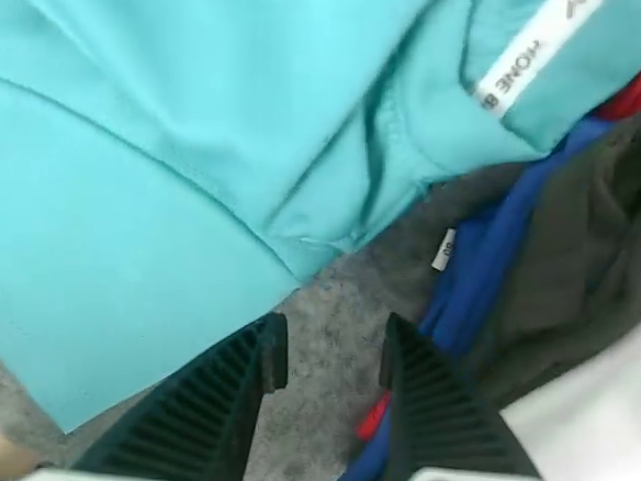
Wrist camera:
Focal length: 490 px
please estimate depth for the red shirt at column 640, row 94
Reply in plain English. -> Relative to the camera, the red shirt at column 640, row 94 sits at a depth of 12.8cm.
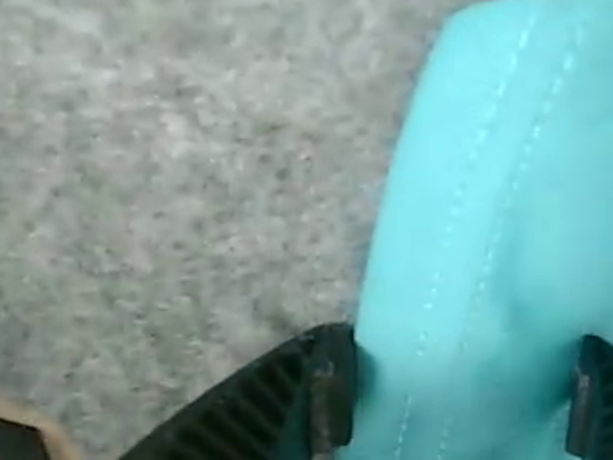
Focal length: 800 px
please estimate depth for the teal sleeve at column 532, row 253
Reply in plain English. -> Relative to the camera, the teal sleeve at column 532, row 253 sits at a depth of 10.5cm.
